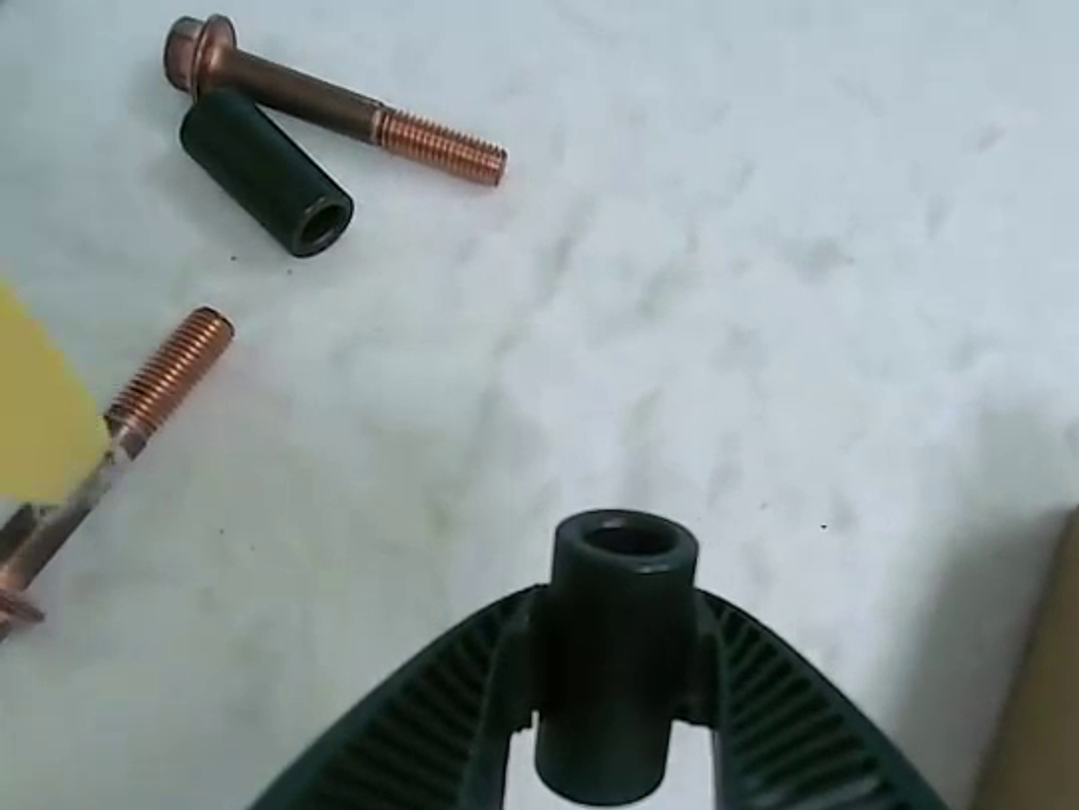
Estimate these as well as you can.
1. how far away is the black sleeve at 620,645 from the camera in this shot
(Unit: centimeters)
12.0 centimeters
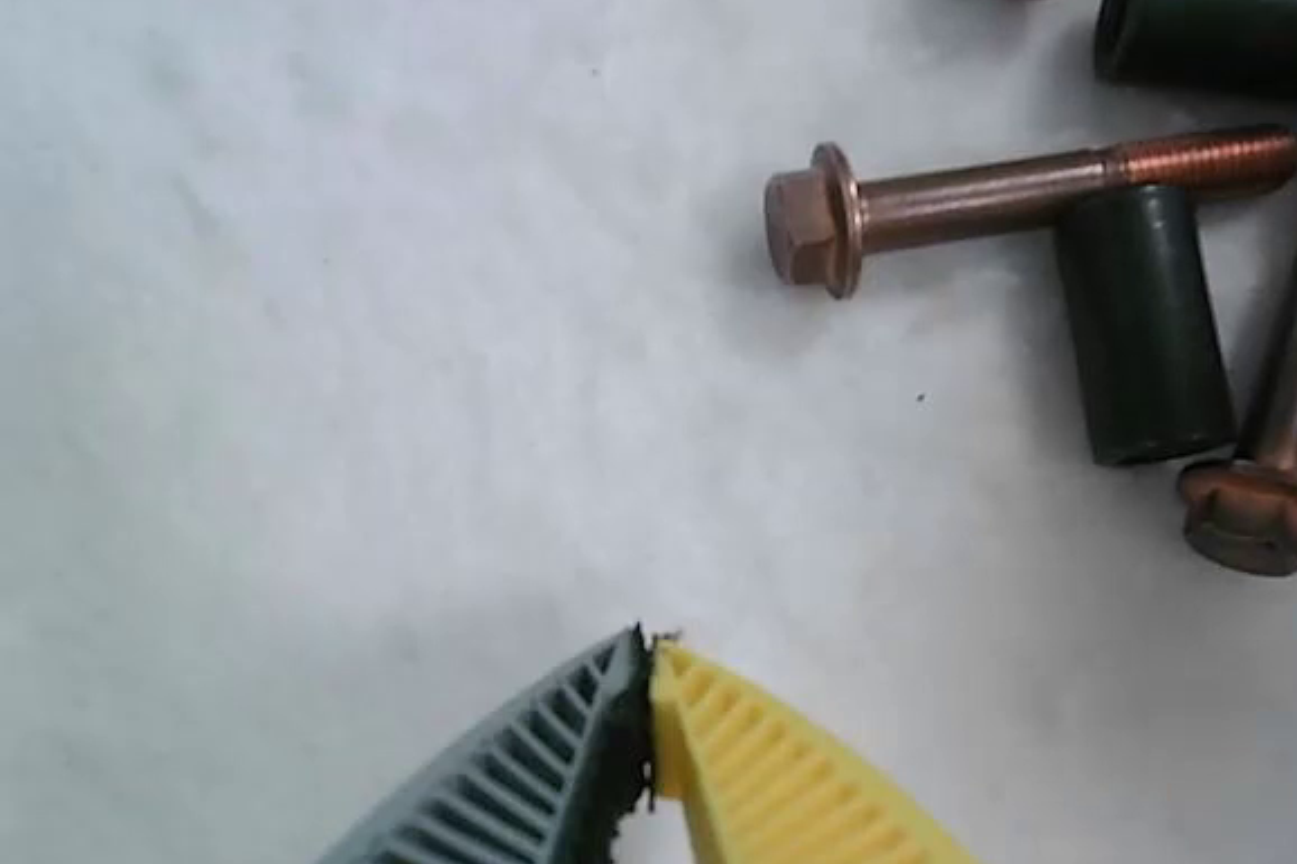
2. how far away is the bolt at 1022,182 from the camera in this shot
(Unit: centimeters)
15.5 centimeters
